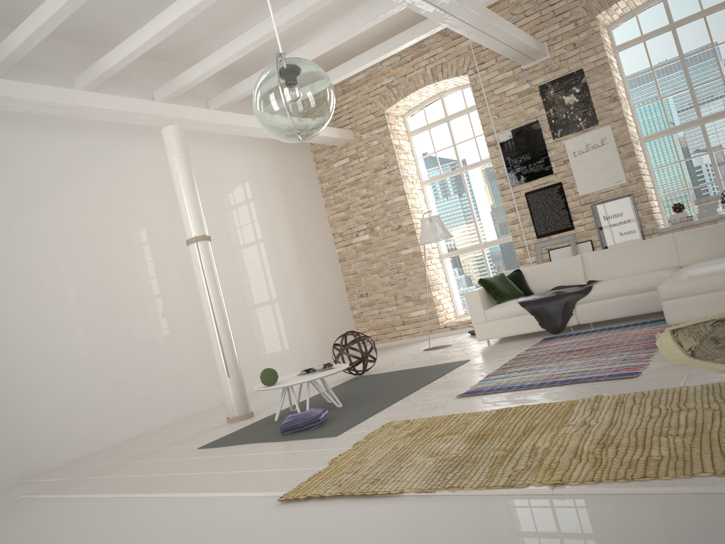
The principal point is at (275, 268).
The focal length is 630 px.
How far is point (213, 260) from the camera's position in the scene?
6499mm

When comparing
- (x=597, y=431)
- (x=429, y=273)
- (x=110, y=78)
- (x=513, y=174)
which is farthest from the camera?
(x=429, y=273)

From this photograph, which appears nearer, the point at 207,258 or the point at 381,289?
the point at 207,258

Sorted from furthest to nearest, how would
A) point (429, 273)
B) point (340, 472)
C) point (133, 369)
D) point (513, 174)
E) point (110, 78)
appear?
point (429, 273) > point (513, 174) > point (110, 78) > point (133, 369) > point (340, 472)

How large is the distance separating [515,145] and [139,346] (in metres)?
5.88

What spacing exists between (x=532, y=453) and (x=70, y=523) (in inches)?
110

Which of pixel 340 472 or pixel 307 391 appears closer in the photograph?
pixel 340 472

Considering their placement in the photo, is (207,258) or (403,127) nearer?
(207,258)

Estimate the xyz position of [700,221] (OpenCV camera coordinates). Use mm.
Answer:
(5188, -578, 7703)

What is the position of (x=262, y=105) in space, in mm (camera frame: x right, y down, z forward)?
(-77, -948, 3674)

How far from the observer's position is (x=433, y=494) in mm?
2856

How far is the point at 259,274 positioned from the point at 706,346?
601cm

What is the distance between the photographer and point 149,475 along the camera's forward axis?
4749mm

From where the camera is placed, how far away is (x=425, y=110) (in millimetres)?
10533

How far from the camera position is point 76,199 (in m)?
7.23

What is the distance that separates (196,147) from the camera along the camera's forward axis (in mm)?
8963

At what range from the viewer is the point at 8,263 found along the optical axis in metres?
6.43

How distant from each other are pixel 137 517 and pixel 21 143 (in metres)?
4.65

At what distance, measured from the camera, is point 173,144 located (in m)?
6.53

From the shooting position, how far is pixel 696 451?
8.33ft

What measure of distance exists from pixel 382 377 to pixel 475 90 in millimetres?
4831

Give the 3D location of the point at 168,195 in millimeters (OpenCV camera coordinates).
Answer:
(-1408, -962, 8335)

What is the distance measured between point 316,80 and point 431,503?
2.31m
